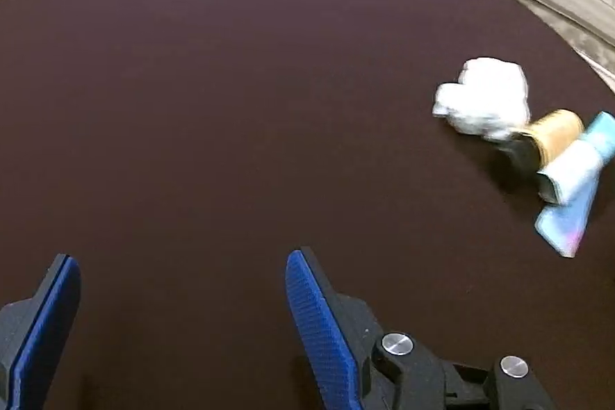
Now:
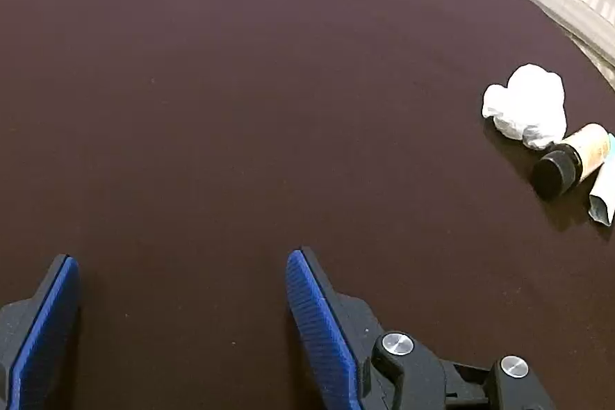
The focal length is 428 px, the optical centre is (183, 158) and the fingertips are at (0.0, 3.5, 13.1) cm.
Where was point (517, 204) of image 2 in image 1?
[486, 197]
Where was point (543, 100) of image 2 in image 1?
[500, 91]
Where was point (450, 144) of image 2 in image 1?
[425, 144]
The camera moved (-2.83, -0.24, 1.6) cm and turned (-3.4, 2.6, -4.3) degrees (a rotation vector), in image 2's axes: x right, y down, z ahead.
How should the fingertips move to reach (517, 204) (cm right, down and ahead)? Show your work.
Match in image 1: (486, 197)
Lens distortion: too large to triangulate
Estimated depth ≈ 14.8 cm
Right of the camera ≈ 15.1 cm
Down from the camera ≈ 2.1 cm
Offset = (right, down, depth) - fingertips = (15.1, 2.1, 14.8) - (0.0, 3.5, 13.1) = (15.1, -1.4, 1.7) cm
Between the fingers? no
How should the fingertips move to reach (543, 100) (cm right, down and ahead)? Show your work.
Match in image 1: (500, 91)
Lens distortion: too large to triangulate
Estimated depth ≈ 15.4 cm
Right of the camera ≈ 17.8 cm
Down from the camera ≈ -2.9 cm
Offset = (right, down, depth) - fingertips = (17.8, -2.9, 15.4) - (0.0, 3.5, 13.1) = (17.8, -6.4, 2.3) cm
Between the fingers? no
